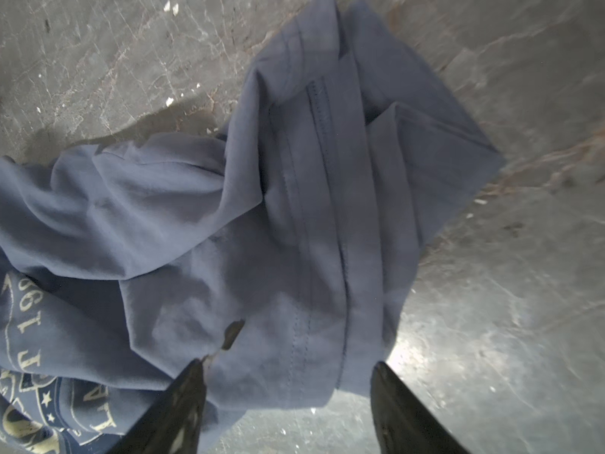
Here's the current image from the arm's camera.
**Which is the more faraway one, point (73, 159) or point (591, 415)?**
Point (73, 159) is the more distant one.

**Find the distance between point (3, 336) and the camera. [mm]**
Looks like 169 millimeters.

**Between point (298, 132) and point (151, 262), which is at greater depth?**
Point (151, 262) is further away.

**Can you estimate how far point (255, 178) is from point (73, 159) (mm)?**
Looks like 154 millimeters.

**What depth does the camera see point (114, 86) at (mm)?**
I'd say 183 millimeters.

